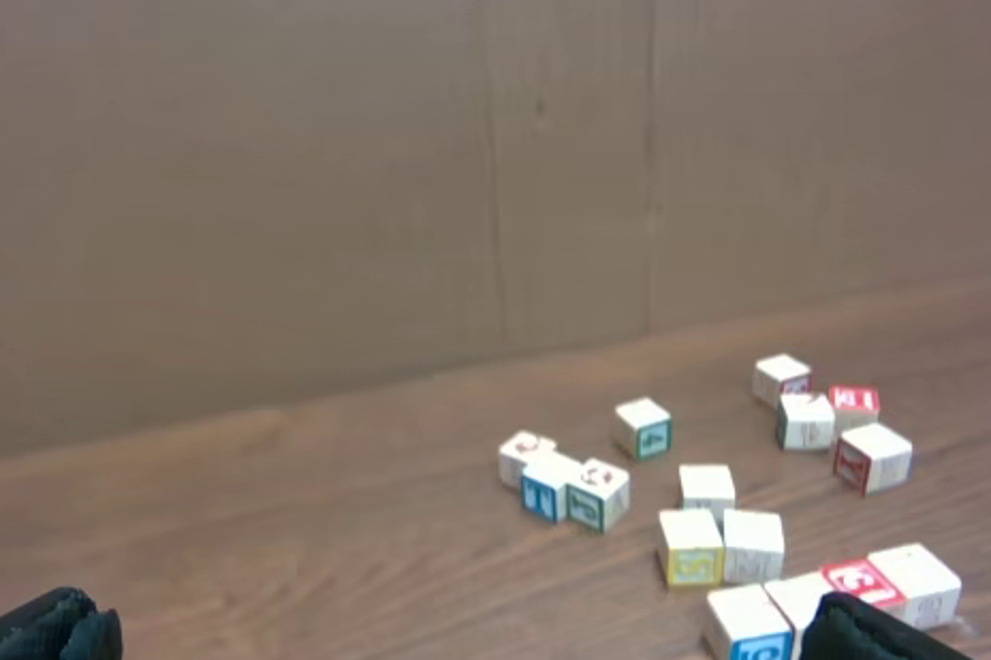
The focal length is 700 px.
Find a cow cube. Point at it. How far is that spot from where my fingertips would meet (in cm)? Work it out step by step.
Where the fingertips would meet: at (428, 631), depth ≈ 9.5 cm
Cow cube: at (872, 458), depth ≈ 43.6 cm
Forward = object depth - fingertip depth = 43.6 - 9.5 = 34.1 cm
Right of the fingertips ≈ 27.8 cm
Down from the fingertips ≈ 1.2 cm
Straight-line distance = √(forward² + right² + down²) = √(34.1² + 27.8² + 1.2²) = 44.0 cm
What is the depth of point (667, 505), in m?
0.463
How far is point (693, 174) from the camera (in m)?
0.634
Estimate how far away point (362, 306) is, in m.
0.646
